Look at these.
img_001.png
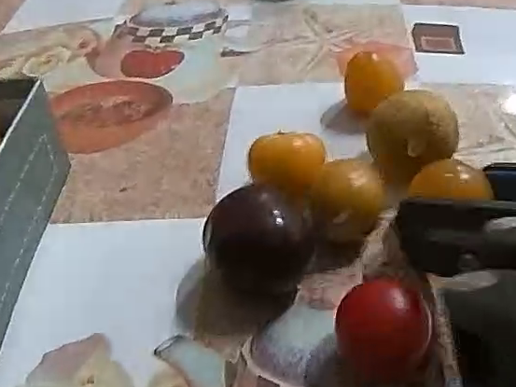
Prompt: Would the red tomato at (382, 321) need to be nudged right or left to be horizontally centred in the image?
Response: Left

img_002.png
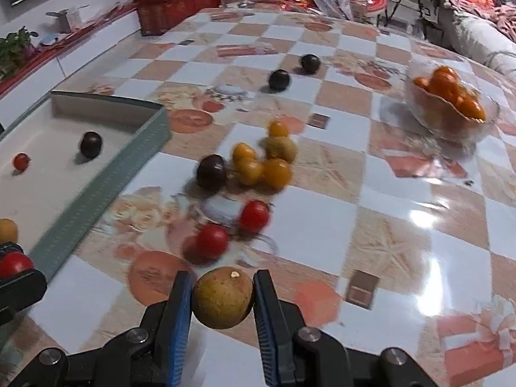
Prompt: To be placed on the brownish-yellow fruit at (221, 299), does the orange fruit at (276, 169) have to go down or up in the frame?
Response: Down

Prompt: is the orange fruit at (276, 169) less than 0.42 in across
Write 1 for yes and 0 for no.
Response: 0

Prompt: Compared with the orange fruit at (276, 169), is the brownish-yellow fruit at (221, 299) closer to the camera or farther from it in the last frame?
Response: Closer

